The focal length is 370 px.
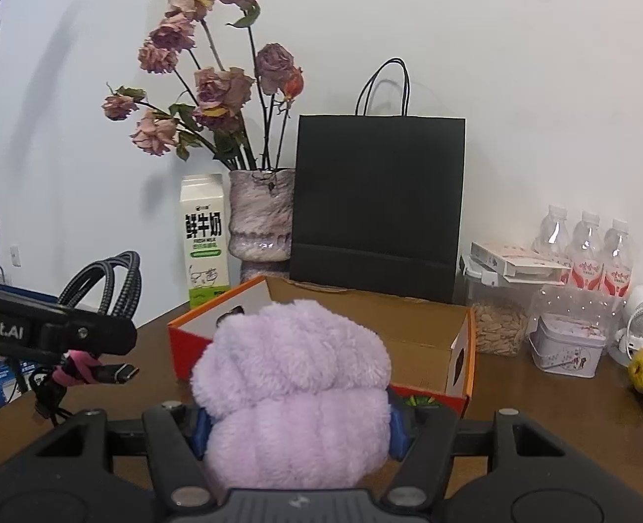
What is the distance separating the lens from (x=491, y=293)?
46.7 cm

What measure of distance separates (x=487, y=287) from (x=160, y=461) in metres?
0.481

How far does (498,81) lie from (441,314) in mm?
381

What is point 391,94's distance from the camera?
1.836 feet

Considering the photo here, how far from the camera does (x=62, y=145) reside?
876mm

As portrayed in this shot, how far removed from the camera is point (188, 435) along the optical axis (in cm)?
8.2

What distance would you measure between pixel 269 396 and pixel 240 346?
17 mm

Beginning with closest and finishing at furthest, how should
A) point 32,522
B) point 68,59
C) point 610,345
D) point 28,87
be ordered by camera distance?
1. point 32,522
2. point 610,345
3. point 68,59
4. point 28,87

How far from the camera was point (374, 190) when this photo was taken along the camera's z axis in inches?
19.67

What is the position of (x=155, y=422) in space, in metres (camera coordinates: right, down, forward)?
(-0.042, 0.040, 0.079)

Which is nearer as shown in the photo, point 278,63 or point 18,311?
point 18,311

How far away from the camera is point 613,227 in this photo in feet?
1.503

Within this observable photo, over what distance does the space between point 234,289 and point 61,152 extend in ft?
2.833

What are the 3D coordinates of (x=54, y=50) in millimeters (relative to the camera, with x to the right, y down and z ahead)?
(-846, -729, 816)

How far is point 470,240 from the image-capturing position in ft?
1.861

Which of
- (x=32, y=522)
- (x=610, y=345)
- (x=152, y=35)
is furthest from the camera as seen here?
(x=610, y=345)

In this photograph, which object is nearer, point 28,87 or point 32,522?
point 32,522

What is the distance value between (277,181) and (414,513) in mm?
528

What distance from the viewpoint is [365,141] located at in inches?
19.38

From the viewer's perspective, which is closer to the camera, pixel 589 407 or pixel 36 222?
pixel 589 407

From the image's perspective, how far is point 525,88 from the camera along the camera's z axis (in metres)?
0.474

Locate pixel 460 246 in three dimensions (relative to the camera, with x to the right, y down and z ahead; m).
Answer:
(0.227, -0.028, 0.572)

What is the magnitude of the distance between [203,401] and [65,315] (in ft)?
0.220
